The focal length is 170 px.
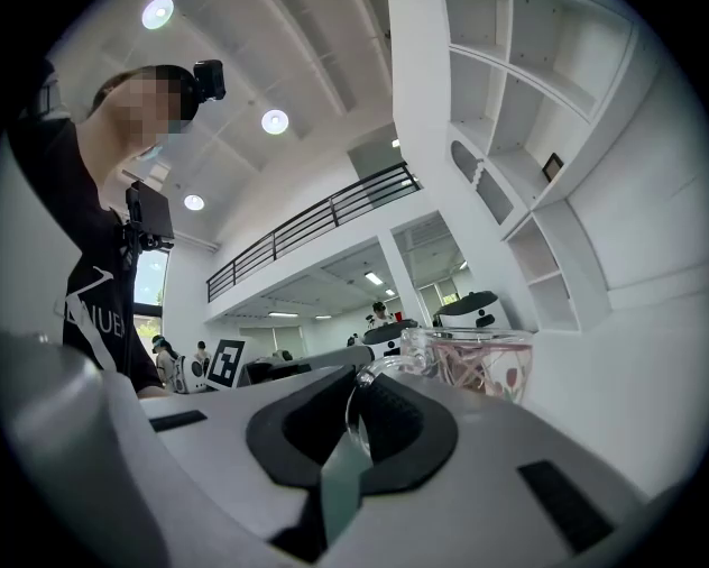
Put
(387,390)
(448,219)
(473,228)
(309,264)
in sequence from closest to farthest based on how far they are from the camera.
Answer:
(387,390) → (473,228) → (448,219) → (309,264)

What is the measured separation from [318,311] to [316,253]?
12.337 feet

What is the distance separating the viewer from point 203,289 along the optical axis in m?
4.129

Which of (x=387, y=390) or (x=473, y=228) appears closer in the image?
(x=387, y=390)

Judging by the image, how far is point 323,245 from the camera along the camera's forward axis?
112.35 inches

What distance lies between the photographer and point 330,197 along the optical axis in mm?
3117

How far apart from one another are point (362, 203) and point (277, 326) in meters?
5.834

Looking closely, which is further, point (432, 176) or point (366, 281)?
point (366, 281)

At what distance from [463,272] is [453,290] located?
0.777m

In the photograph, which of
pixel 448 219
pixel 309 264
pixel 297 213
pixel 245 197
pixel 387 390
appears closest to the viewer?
pixel 387 390

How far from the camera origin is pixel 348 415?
0.304ft

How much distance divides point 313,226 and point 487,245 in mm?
2888

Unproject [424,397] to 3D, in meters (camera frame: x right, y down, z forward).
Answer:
(0.031, 0.051, 0.064)

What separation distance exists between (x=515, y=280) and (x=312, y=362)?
1.495 m

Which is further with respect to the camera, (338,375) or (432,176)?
(432,176)

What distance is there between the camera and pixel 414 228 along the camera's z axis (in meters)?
2.701

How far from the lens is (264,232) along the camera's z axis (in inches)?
141.73

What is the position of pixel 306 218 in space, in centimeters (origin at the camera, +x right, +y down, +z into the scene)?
(-96.8, -132.7, 323.7)

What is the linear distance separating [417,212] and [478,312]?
5.684 ft

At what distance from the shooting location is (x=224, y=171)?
3.195m

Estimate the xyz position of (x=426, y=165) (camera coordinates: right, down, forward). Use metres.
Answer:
(0.911, -1.502, 1.784)

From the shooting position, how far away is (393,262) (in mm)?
2339

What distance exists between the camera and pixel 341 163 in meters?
3.209
